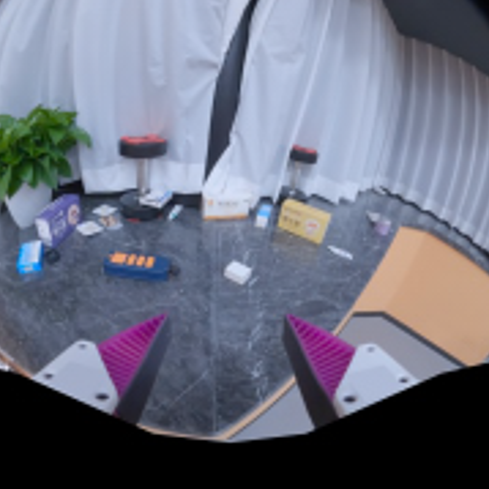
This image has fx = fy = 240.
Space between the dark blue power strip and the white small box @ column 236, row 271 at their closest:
5.3 inches
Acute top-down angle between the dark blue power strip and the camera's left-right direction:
6 deg
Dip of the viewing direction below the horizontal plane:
32 deg
